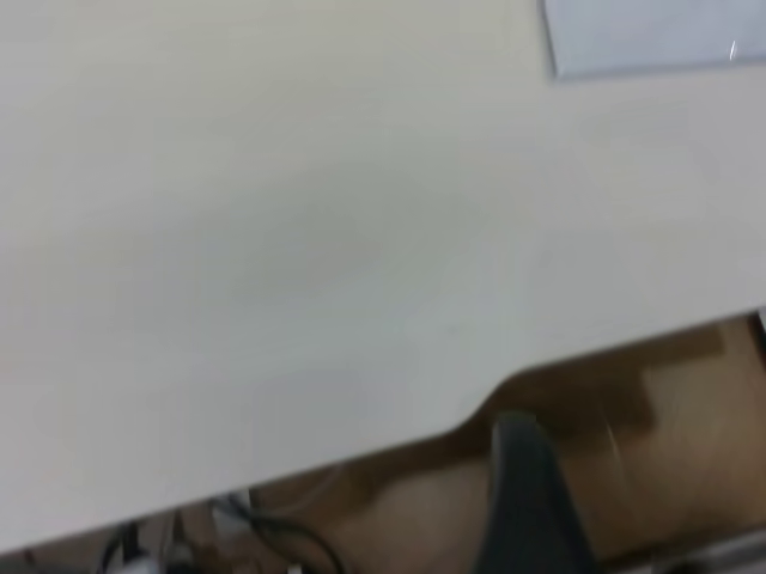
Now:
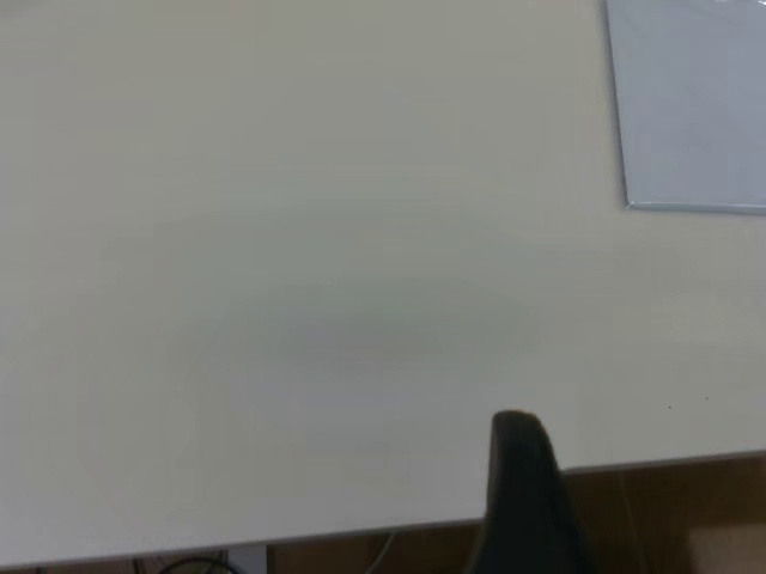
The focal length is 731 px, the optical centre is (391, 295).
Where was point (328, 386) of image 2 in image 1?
[268, 320]
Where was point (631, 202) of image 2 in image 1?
[560, 71]
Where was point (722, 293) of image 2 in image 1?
[660, 161]
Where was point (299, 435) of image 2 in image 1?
[246, 376]
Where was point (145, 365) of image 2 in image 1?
[66, 326]
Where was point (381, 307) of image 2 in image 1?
[311, 227]
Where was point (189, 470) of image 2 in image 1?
[136, 429]
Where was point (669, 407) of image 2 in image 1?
[616, 288]
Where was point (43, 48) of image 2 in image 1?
out of view
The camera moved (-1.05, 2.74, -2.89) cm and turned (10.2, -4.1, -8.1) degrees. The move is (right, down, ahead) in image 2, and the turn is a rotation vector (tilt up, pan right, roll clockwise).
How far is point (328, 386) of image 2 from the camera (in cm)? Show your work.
Match in image 1: (268, 320)
Lens distortion: small
Without the rotation = (268, 320) rotated by (-10.2, 4.1, 8.1) degrees = (308, 437)
Parallax in y = 437 - 386 = 51 px
Pixels from centre = 437 - 295 = 142 px
Depth = (focal length * move down - pixels from centre * move ahead) / parallax = (731 * 2.74 - 142 * (-2.89)) / 51 = (2002.94 - (-410.38)) / 51 = 2413.32 / 51 = 47.3 cm
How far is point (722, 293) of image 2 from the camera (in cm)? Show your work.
Match in image 1: (660, 161)
Lens distortion: small
Without the rotation = (660, 161) rotated by (-10.2, 4.1, 8.1) degrees = (725, 334)
Parallax in y = 334 - 293 = 41 px
Pixels from centre = 334 - 295 = 39 px
Depth = (focal length * move down - pixels from centre * move ahead) / parallax = (731 * 2.74 - 39 * (-2.89)) / 41 = (2002.94 - (-112.71)) / 41 = 2115.65 / 41 = 51.6 cm
